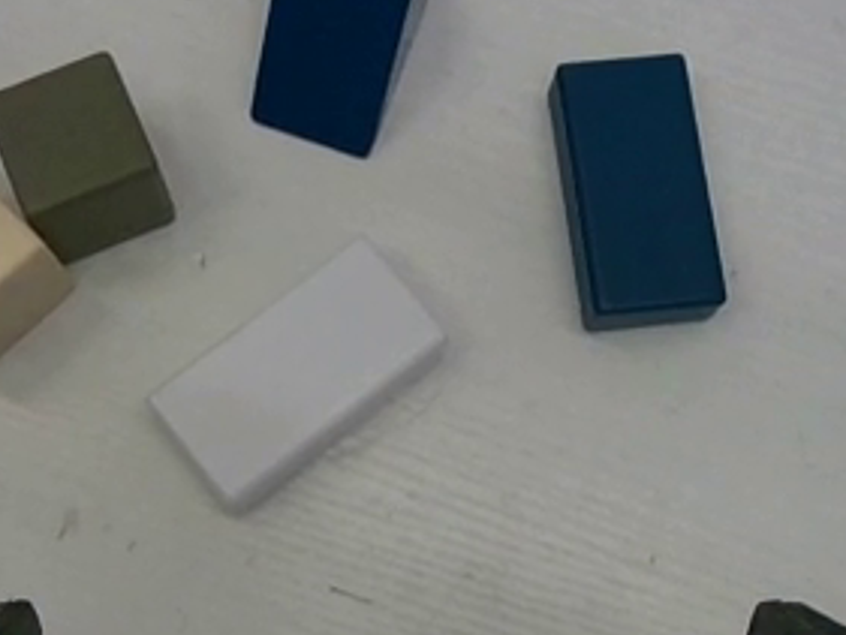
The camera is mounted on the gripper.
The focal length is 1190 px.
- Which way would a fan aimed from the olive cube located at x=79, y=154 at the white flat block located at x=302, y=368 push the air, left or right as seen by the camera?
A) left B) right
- B
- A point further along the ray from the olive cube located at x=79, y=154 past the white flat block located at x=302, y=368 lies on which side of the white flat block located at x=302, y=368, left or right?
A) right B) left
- A
